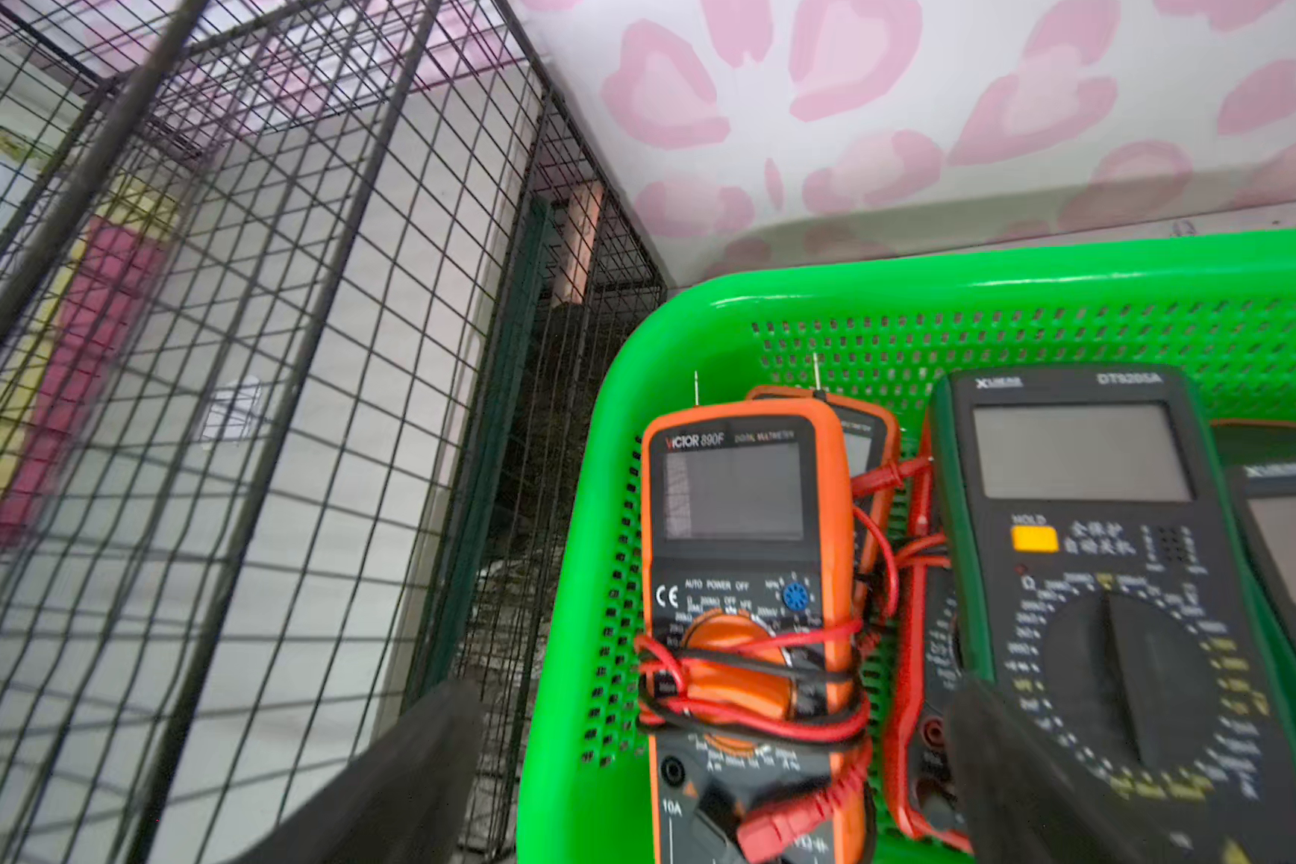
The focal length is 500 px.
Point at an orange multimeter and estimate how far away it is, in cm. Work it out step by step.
Pixel: (753, 700)
Opposite edges: (638, 643), (856, 632)
Size in pixels = √((856 − 638)² + (643 − 632)²) = 218 px
Physical size ≈ 7.6 cm
Distance = focal length × physical size / size in pixels = 500 × 7.6 / 218 = 17.4 cm
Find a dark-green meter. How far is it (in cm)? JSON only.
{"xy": [1101, 577], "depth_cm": 15.8}
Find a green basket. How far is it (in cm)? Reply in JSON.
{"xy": [1291, 318], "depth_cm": 18.1}
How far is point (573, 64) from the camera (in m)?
0.236
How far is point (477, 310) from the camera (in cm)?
18.6
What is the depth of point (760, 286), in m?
0.225
